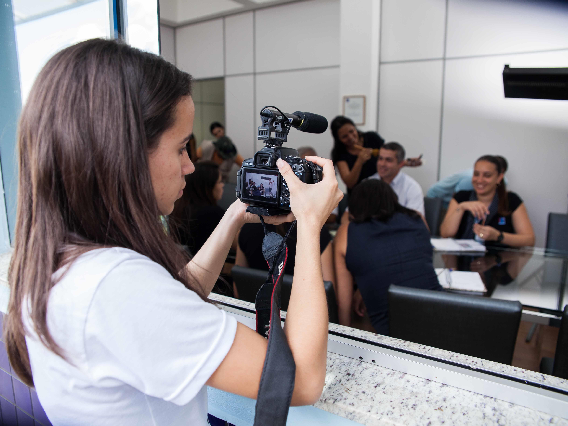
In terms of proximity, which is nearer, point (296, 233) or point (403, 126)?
point (296, 233)

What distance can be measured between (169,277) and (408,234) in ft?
4.36

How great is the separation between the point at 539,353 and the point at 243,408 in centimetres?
202

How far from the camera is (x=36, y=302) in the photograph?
0.50 m

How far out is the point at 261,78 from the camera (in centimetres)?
453

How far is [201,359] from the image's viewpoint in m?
0.48

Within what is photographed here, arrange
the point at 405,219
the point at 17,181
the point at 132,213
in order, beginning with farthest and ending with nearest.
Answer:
the point at 405,219 → the point at 17,181 → the point at 132,213

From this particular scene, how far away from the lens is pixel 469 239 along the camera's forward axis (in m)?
2.50

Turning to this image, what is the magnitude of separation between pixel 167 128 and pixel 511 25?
3.69 metres

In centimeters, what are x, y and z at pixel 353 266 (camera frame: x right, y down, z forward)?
(30, 23, 171)

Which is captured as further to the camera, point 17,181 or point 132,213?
point 17,181

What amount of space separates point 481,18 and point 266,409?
3.86 meters

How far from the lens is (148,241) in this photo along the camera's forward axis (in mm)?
569

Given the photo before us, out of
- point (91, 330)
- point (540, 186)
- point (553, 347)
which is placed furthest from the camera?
point (540, 186)

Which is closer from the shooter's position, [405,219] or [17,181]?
[17,181]

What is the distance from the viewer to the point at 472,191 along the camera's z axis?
265 cm

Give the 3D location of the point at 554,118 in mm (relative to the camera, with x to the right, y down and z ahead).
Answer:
(2227, -782, 3313)

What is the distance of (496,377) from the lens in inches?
27.4

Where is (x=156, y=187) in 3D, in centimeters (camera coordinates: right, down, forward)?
(-20, -4, 60)

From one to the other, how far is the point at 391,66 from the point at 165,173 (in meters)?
3.72

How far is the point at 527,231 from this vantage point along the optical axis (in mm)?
2408

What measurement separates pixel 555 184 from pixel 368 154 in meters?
1.87

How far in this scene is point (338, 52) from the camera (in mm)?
4132
